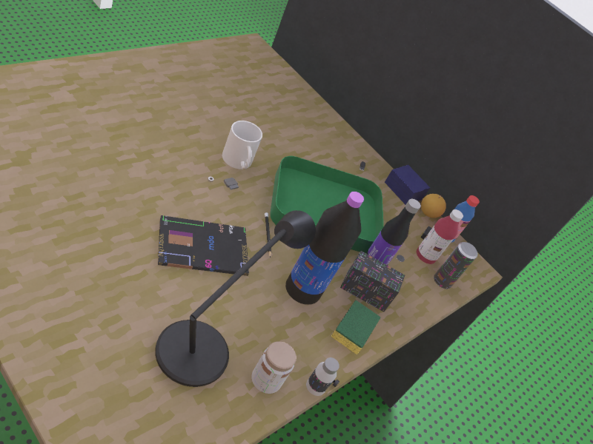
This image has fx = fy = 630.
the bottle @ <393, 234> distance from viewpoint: 4.8 feet.
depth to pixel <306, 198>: 5.5 feet.
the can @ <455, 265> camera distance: 5.1 feet.
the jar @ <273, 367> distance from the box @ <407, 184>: 2.6 feet.
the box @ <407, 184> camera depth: 5.8 feet.
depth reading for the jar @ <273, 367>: 3.8 feet.
